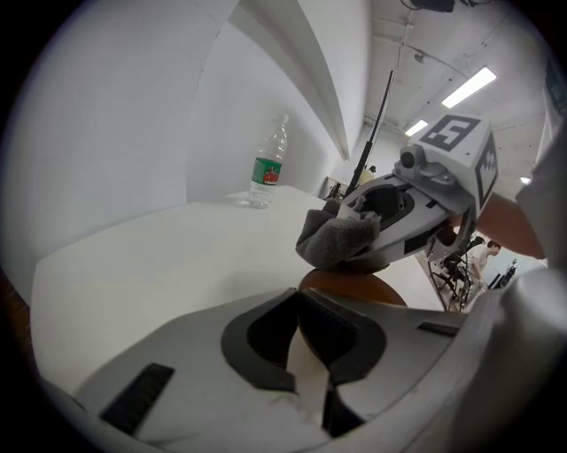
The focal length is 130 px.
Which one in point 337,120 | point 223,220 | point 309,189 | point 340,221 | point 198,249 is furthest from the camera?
point 309,189

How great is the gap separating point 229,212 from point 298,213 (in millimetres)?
188

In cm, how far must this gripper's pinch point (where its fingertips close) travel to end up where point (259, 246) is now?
12.4

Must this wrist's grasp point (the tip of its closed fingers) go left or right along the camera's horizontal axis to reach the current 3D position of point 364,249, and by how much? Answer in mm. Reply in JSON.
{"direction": "right", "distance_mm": 52}

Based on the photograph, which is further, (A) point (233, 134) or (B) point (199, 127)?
(A) point (233, 134)

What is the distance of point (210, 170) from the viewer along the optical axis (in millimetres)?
453

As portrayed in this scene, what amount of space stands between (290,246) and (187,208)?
0.762 ft

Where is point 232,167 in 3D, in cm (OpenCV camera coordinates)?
(-25.7, -24.9, 54.3)

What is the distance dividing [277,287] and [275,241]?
98mm

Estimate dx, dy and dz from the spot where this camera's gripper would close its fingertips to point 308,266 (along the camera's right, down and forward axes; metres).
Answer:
(0.023, 0.018, 0.099)

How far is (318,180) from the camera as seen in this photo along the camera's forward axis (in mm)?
2070

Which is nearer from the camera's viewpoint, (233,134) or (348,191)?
(233,134)

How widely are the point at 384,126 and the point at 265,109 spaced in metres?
5.12

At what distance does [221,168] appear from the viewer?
49.2cm

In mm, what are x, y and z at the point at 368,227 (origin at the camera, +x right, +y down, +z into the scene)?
(45, 3, 71)

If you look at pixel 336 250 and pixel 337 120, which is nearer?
pixel 336 250

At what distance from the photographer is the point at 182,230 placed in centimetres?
18.8

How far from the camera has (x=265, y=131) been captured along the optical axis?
60.0cm

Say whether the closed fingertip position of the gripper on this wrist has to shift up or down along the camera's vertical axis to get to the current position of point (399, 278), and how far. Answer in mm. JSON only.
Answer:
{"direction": "down", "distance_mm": 74}

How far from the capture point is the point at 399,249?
8.9 centimetres

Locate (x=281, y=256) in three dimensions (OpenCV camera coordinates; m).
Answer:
(-0.014, 0.055, 0.213)

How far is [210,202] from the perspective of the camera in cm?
29.4

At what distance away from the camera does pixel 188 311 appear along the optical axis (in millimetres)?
99

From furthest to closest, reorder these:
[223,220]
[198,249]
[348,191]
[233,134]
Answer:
1. [348,191]
2. [233,134]
3. [223,220]
4. [198,249]

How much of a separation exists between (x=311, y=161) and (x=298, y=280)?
145.8 centimetres

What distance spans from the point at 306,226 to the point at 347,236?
0.06m

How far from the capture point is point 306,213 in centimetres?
40.3
